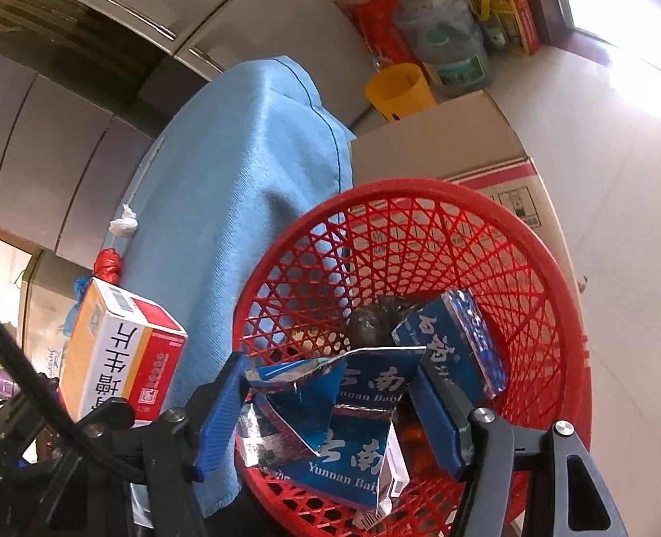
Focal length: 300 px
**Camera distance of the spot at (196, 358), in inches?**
7.1 in

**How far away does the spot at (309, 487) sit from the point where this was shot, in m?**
0.108 m

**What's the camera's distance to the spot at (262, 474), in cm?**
17.1 cm

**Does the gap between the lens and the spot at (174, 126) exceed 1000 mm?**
no

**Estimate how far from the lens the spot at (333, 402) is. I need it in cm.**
10.9 cm

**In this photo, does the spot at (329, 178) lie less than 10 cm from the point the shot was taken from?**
no

